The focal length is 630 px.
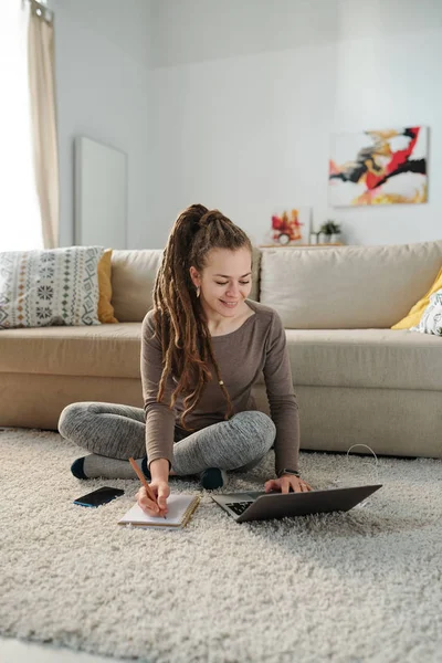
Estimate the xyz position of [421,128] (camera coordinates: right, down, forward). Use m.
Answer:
(1.62, -1.64, 5.11)

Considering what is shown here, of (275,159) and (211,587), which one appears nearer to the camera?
(211,587)

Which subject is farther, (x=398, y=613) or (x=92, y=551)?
(x=92, y=551)

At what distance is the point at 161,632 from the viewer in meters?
0.92

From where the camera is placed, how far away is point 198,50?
5676mm

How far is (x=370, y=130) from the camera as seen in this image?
5246 millimetres

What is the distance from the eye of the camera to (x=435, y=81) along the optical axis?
5.07 m

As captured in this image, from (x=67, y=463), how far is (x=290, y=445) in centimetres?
77

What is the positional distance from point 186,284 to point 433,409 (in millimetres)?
970

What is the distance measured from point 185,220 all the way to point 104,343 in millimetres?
895

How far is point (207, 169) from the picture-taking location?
569 cm

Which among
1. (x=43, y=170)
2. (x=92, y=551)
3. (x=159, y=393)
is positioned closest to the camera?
(x=92, y=551)

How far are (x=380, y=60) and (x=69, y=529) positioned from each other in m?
4.97

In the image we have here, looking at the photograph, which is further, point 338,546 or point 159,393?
point 159,393

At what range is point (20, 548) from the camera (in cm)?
126

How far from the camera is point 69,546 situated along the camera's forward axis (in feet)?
4.16

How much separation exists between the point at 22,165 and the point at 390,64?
309cm

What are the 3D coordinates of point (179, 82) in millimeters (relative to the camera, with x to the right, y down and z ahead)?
(-376, -2263, 5750)

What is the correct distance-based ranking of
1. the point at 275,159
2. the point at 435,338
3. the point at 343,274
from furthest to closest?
the point at 275,159
the point at 343,274
the point at 435,338

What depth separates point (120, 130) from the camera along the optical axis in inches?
208

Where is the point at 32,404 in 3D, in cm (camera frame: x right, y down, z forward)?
(-73, 29, 246)

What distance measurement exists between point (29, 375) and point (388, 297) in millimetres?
1507

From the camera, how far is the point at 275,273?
9.43ft
